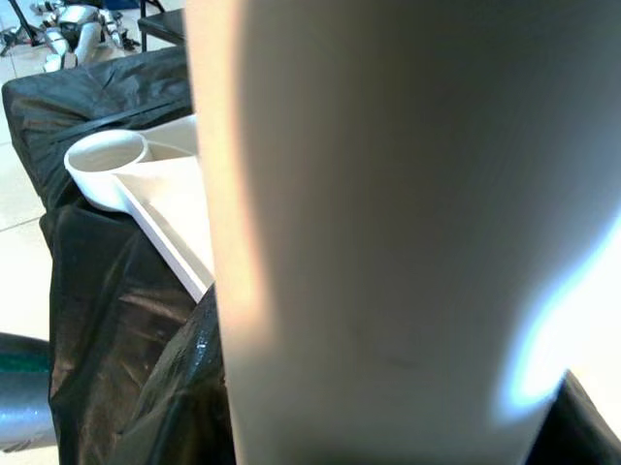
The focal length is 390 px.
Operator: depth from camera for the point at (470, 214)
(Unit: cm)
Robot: Roughly 4.4 centimetres.
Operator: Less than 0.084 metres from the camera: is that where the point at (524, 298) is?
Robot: Yes.
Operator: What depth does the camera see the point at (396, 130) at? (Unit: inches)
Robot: Roughly 1.6 inches.
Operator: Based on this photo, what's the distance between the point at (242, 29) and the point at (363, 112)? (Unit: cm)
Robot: Roughly 1.7 centimetres.
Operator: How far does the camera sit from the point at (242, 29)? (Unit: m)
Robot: Roughly 0.043 metres.
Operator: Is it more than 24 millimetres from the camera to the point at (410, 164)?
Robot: Yes.
